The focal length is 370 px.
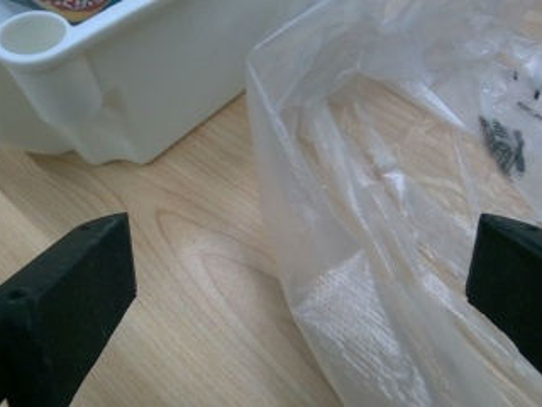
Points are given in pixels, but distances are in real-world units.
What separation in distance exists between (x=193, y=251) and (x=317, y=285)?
66 millimetres

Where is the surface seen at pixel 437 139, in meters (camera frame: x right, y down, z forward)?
(0.084, -0.032, 0.186)

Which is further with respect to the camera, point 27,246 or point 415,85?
point 415,85

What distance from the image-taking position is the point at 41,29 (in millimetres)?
93

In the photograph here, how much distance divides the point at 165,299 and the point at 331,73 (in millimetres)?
115

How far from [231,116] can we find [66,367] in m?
0.140

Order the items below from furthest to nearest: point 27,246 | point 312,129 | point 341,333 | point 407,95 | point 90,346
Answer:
point 407,95 > point 312,129 > point 27,246 > point 341,333 > point 90,346

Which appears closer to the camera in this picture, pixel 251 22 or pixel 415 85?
pixel 251 22

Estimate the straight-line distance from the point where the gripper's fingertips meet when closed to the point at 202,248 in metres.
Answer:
0.053

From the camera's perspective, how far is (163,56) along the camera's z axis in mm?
123

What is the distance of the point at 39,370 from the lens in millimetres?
59

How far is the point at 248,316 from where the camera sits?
5.47 inches

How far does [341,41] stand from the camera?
0.453 ft

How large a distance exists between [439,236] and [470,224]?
17mm

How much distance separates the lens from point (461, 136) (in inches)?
7.40

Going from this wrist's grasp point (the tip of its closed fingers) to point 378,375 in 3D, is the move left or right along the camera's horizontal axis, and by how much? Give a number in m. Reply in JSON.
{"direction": "right", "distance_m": 0.019}

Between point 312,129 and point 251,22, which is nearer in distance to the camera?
point 251,22

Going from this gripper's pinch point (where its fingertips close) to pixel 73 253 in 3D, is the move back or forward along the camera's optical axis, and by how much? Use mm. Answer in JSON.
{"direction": "back", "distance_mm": 43}

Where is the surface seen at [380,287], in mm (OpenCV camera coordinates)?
(30, 23, 102)

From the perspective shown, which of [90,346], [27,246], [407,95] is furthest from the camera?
[407,95]

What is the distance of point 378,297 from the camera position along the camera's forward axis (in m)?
0.100

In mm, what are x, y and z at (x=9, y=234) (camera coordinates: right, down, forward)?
(-105, 13, 146)

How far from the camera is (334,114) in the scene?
0.185 meters

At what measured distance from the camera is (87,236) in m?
0.077

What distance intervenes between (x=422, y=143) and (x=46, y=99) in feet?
0.529

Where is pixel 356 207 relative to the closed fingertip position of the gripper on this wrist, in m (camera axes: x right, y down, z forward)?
(0.030, -0.007, 0.050)

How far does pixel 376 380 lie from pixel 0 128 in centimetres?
14.4
